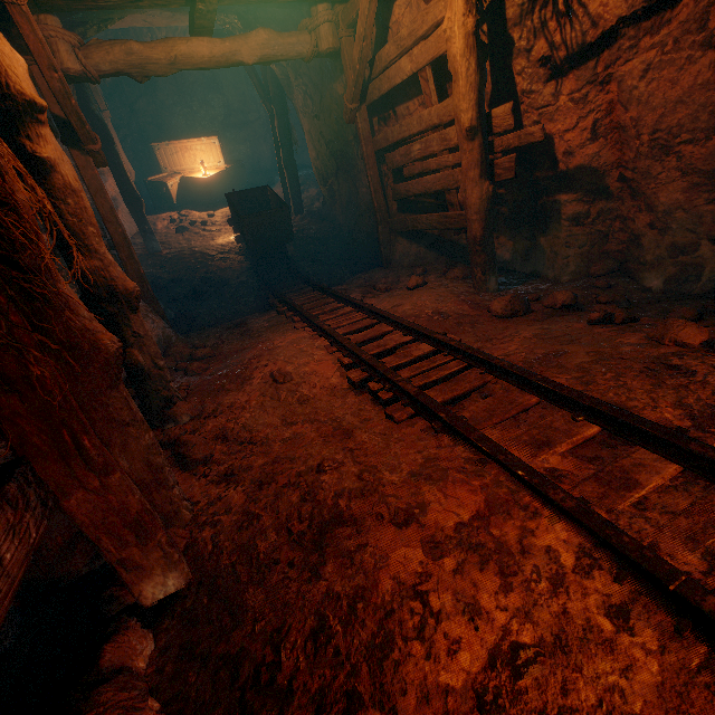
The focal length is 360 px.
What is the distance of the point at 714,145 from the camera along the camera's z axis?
9.75 feet

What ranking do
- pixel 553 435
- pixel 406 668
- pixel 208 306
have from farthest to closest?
pixel 208 306 → pixel 553 435 → pixel 406 668

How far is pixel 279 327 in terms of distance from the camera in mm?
5371

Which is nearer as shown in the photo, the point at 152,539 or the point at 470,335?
the point at 152,539

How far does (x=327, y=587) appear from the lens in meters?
1.53

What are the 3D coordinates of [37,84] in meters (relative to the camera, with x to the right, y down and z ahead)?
(-3.89, -3.32, 4.35)

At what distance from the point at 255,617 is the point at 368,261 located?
24.3ft

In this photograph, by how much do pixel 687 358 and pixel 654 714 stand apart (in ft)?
6.73

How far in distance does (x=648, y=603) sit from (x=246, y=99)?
1597cm

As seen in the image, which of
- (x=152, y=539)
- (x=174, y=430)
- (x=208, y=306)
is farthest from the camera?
(x=208, y=306)

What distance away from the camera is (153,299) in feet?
17.9

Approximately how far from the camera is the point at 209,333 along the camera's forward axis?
5.96 metres

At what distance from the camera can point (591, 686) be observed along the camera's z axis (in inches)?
42.9

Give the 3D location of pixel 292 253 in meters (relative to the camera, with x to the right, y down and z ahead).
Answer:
(-1.64, -2.62, 8.97)

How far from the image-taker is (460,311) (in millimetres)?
4230

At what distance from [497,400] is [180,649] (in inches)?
86.2

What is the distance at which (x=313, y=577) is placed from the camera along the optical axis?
1595 millimetres

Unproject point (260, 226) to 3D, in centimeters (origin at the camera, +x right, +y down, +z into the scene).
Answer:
(-199, -270, 735)

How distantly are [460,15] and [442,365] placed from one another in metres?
3.59

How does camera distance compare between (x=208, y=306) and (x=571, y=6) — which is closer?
(x=571, y=6)

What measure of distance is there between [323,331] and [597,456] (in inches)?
125

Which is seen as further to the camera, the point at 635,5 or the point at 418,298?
the point at 418,298

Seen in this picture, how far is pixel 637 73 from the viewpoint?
3.11 m
